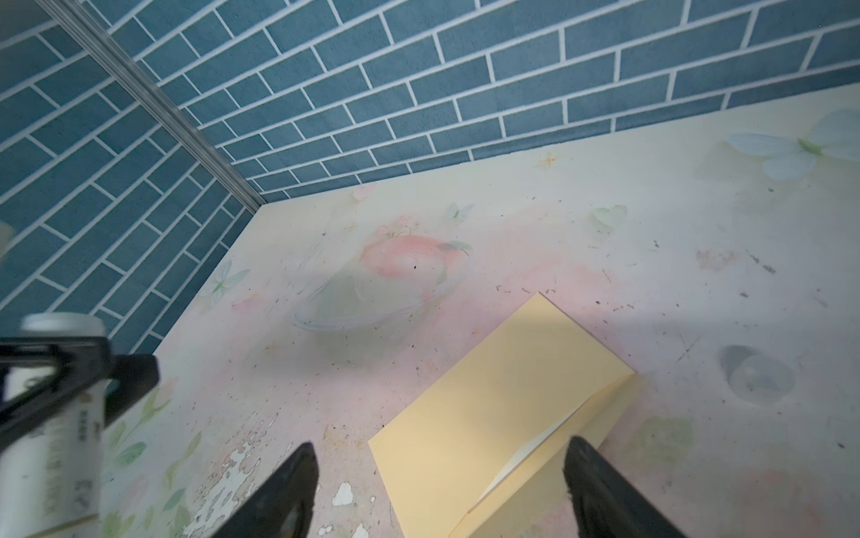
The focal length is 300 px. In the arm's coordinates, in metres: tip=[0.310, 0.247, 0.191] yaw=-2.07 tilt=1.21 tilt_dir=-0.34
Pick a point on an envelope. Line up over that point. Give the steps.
Envelope: pixel (470, 451)
Going straight down, the gripper lands at: (526, 516)
Offset right in the image ~ -0.039 m
Offset up in the image ~ 0.044 m
Image right, in the arm's axes = (cos(yaw), sin(yaw)) = (cos(-2.07), sin(-2.07)) = (-0.479, -0.878)
Image up, in the arm's axes = (-sin(yaw), cos(yaw)) = (0.878, -0.479)
Move = offset right * image right + offset up * image up = -0.039 * (-0.479, -0.878) + 0.044 * (0.878, -0.479) = (0.057, 0.013) m
New position = tip + move = (0.310, 0.247) + (0.057, 0.013) = (0.367, 0.260) m
Distance to move = sqrt(0.057**2 + 0.013**2) = 0.058 m
Lined up before the move (within 0.02 m)? 0.058 >= 0.02, so no
